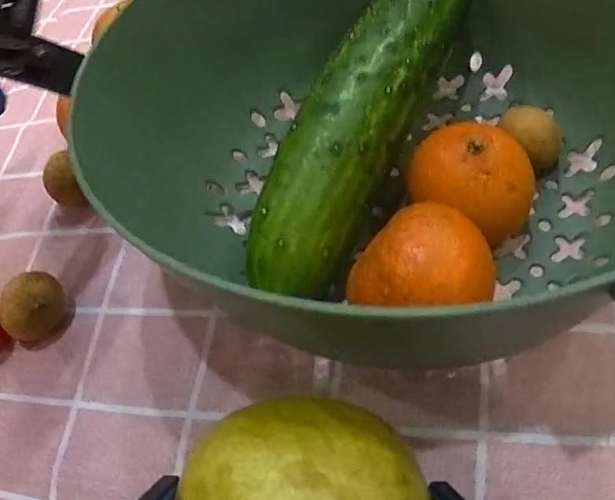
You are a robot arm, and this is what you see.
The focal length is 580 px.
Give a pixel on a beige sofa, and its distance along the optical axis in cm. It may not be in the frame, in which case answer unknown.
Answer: unknown
What depth would a depth sensor at the camera report for the cucumber near (x=355, y=131)? Use a full sentence. It may not be in the frame, in which case answer unknown.
Answer: Looking through the camera, the cucumber near (x=355, y=131) is about 18.3cm away.
How distant is pixel (x=189, y=218) from pixel (x=546, y=457)? Tell me briefly.
Answer: Straight-line distance, pixel (x=546, y=457) to pixel (x=189, y=218): 14.0cm.
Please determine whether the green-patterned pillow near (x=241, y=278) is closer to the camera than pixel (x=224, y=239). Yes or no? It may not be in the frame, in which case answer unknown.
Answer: unknown
At what distance from the camera does pixel (x=539, y=437) appear? Use a full sentence.
Answer: From where the picture was taken, pixel (x=539, y=437) is about 16.3cm away.
